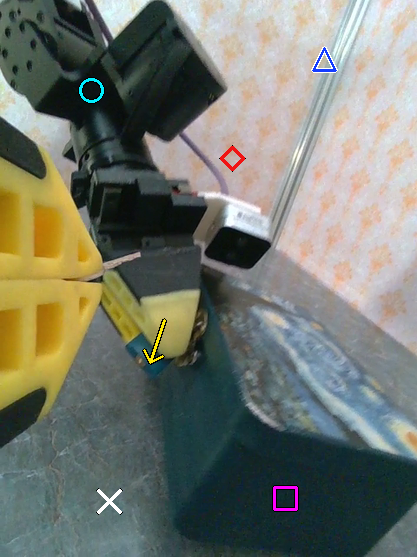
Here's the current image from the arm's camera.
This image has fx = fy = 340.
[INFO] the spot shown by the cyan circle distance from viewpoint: 21.9 centimeters.
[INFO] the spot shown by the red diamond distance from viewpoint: 86.3 centimeters.
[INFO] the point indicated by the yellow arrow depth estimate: 19.0 centimeters.
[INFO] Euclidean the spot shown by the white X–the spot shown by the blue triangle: 96.0 centimeters.
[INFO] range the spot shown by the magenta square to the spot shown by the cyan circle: 25.8 centimeters.
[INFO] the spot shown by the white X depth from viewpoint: 18.0 centimeters.
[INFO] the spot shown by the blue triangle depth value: 80.7 centimeters.
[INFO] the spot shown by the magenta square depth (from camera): 15.6 centimeters.
